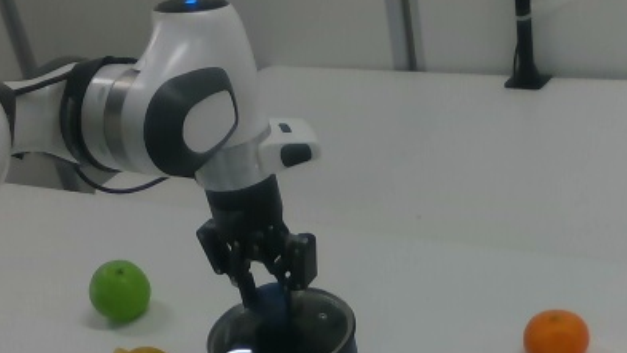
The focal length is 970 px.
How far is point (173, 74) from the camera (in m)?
0.843
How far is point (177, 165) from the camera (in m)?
0.854
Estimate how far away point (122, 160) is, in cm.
86.0
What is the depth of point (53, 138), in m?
0.874
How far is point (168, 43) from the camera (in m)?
0.856
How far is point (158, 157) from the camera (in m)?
0.840
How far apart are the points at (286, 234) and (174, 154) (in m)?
0.203
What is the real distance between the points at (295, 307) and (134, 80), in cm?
32.8
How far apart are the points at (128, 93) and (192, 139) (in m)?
0.066
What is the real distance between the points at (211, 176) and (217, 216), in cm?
5.5
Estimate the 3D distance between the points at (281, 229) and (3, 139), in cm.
38.2
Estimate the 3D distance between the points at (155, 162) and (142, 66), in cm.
8.6
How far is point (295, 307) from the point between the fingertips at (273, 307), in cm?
4.0
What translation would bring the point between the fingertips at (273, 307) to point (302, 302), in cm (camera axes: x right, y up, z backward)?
3.4, 0.6, 2.3
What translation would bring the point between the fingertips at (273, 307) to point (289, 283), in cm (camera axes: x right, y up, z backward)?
2.3, 2.7, 5.2
